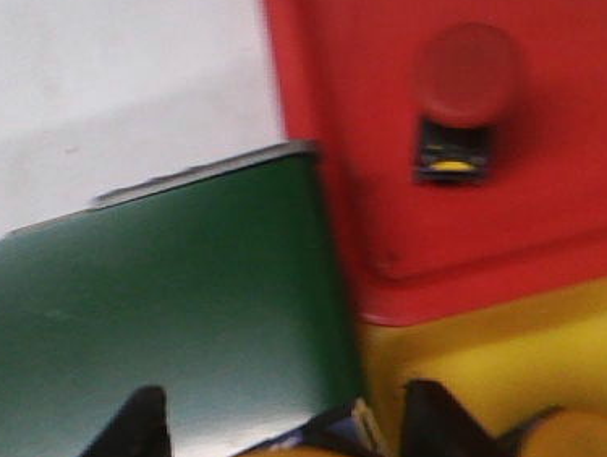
Pixel <322, 107> lies at roughly 0.342 metres from the camera.
Of pixel <300, 363> and pixel <180, 122>, the one sitting further away is pixel <180, 122>.
Ranking pixel <590, 298> and pixel <541, 422> by depth, the farther comes out as pixel <590, 298>.
The picture puts pixel <547, 127> at a depth of 0.342 metres.
